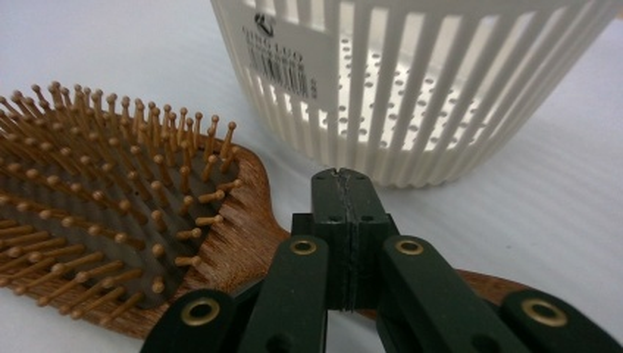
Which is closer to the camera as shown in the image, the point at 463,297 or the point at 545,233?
the point at 463,297

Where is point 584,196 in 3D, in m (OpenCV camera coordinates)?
(0.118, 0.009, 0.137)

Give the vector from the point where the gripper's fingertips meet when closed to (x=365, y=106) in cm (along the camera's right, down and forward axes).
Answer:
(0.9, -2.9, -0.8)

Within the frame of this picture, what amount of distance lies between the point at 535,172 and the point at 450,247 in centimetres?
5.9

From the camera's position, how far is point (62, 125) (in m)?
0.134

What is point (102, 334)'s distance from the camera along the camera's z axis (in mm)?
113

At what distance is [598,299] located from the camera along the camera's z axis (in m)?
0.114

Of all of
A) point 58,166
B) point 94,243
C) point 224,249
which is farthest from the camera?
point 58,166

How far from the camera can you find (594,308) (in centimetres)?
11.2

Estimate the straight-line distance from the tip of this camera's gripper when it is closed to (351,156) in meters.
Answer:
0.018

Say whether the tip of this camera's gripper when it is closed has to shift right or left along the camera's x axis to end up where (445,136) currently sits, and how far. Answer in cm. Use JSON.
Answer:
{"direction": "right", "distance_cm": 3.7}

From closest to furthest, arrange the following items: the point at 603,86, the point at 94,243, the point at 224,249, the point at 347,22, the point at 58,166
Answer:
the point at 347,22 < the point at 224,249 < the point at 94,243 < the point at 58,166 < the point at 603,86

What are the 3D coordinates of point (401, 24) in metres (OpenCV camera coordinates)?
(0.021, -0.035, 0.073)

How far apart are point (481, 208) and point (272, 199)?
89mm

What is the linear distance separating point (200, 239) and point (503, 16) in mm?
108

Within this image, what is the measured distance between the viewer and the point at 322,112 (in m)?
0.108

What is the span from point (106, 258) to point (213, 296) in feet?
0.281

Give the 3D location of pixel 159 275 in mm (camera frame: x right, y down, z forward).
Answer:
(-49, 32, 103)

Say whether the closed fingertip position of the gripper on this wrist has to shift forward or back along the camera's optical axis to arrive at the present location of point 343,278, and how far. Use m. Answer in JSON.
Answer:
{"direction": "back", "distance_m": 0.033}

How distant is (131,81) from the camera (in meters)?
0.191

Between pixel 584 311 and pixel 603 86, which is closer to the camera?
pixel 584 311

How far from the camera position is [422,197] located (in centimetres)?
14.0

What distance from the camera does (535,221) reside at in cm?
13.1

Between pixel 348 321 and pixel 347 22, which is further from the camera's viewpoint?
pixel 348 321

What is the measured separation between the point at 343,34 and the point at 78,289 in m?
0.123

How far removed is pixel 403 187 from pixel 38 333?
151 millimetres

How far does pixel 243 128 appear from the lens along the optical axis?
0.544 ft
